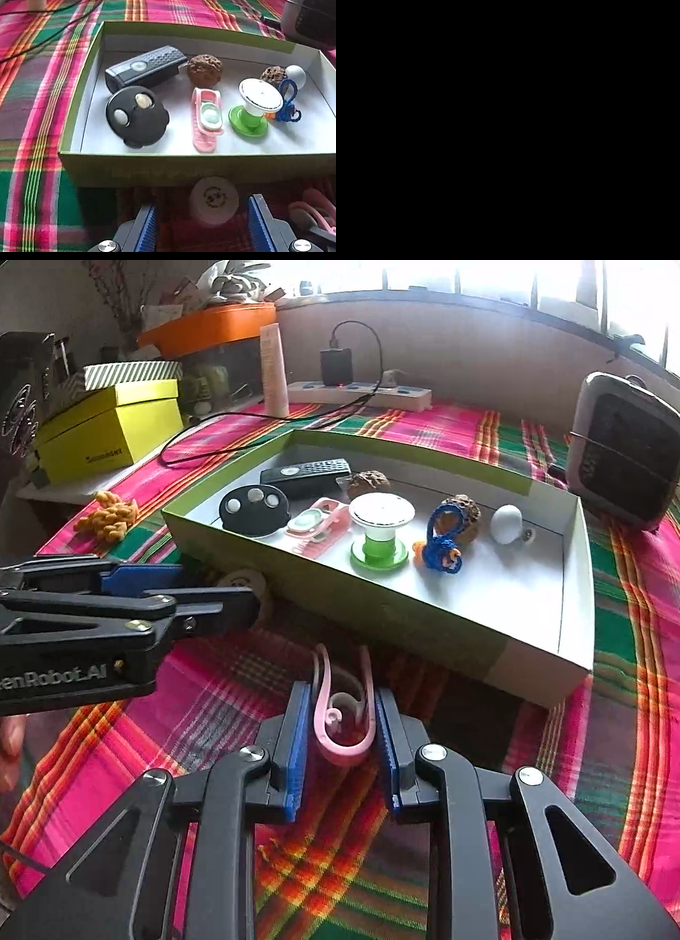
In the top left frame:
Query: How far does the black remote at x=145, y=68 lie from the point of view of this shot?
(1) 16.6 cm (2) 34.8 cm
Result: 1
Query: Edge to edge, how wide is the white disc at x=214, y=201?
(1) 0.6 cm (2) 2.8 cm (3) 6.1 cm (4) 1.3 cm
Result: 2
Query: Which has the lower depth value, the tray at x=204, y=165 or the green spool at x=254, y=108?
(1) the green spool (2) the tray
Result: 2
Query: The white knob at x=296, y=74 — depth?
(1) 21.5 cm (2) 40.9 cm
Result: 1
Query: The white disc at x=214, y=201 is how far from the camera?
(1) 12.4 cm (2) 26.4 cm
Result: 1
